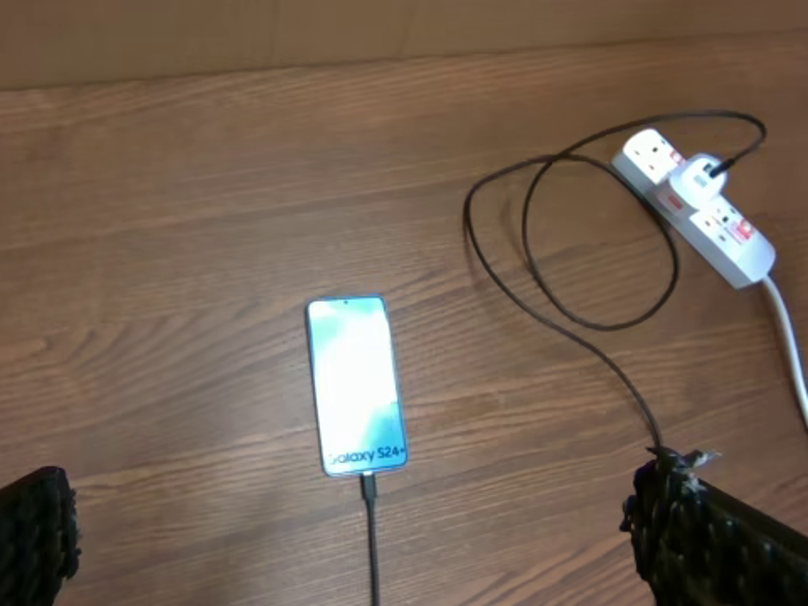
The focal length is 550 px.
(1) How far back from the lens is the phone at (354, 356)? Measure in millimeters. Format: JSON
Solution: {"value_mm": 502}
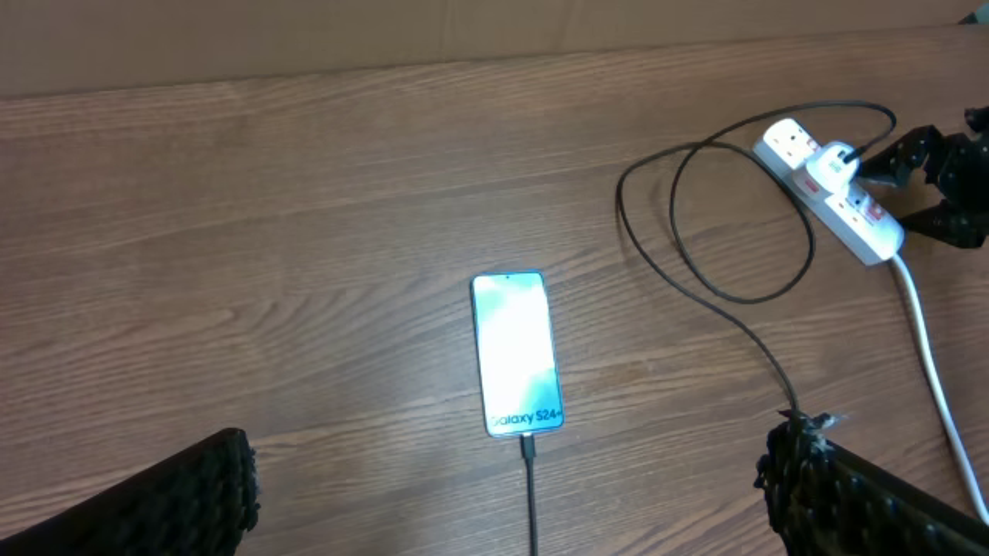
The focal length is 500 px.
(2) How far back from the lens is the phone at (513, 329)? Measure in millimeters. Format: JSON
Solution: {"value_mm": 500}
